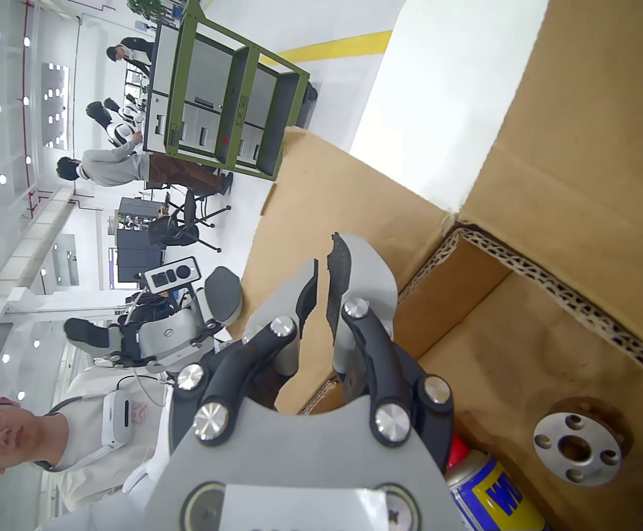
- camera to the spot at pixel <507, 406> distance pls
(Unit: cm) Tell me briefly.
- 20.1 centimetres or so.
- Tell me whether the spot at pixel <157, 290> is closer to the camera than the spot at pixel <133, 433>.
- Yes.
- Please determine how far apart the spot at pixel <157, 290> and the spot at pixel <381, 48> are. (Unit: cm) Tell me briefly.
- Estimated: 131.8 centimetres.
